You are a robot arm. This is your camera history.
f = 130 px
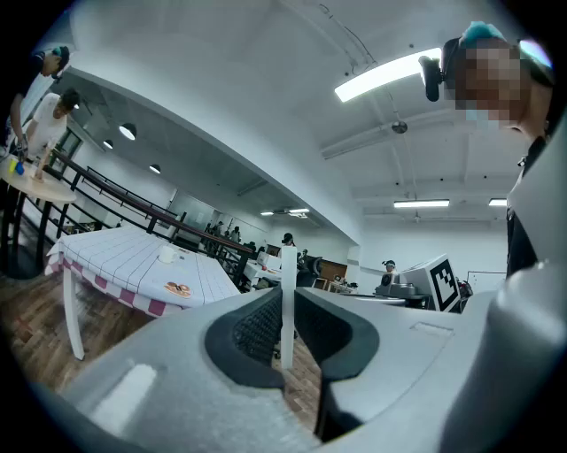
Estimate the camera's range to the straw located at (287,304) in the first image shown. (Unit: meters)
The scene depth at the straw located at (287,304) in the first image shown is 0.10 metres.
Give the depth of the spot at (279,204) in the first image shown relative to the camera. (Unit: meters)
The camera's distance to the spot at (279,204) in the first image shown comes out to 5.92 metres.
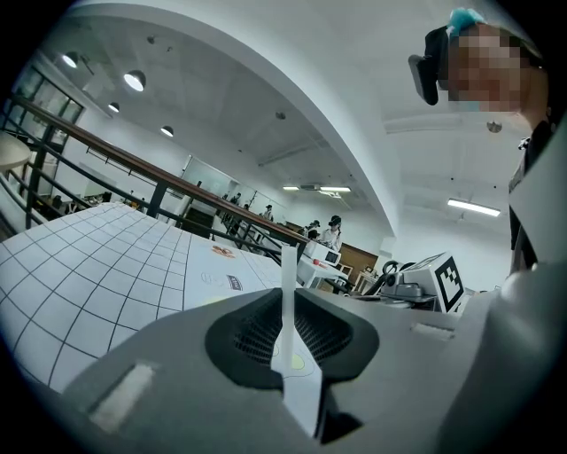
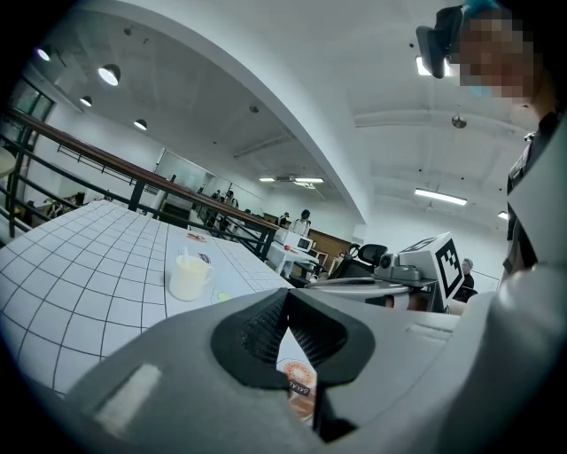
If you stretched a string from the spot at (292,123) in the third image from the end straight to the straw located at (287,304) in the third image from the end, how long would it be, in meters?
The spot at (292,123) in the third image from the end and the straw located at (287,304) in the third image from the end sit about 2.84 metres from each other.
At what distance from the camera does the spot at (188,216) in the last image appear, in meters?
The spot at (188,216) in the last image has a depth from the camera of 4.59 metres.
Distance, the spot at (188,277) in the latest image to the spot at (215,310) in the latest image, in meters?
Going straight from the spot at (188,277) in the latest image to the spot at (215,310) in the latest image covers 0.26 metres.
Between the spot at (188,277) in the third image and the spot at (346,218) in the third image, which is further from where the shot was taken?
Comparing the spot at (346,218) in the third image with the spot at (188,277) in the third image, the object at greater depth is the spot at (346,218) in the third image.
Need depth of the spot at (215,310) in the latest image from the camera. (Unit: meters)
The spot at (215,310) in the latest image lies at roughly 0.06 metres from the camera.
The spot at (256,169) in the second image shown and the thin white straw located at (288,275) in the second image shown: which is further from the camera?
Of the spot at (256,169) in the second image shown and the thin white straw located at (288,275) in the second image shown, the more remote from the camera is the spot at (256,169) in the second image shown.
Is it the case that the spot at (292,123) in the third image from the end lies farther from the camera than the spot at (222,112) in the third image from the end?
Yes
